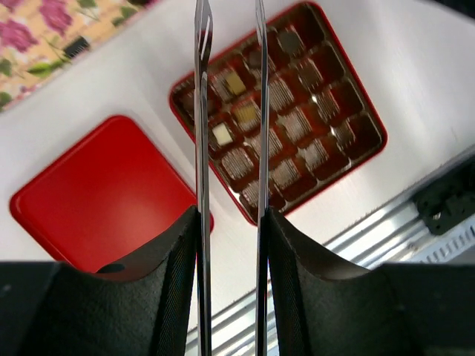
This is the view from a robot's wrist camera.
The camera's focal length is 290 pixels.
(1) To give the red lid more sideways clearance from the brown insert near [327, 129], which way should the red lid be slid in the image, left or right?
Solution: Left.
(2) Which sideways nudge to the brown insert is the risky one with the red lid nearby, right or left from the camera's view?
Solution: Left.
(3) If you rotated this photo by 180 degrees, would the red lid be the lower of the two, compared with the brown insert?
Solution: No.
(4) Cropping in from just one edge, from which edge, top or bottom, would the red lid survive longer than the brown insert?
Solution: Top.
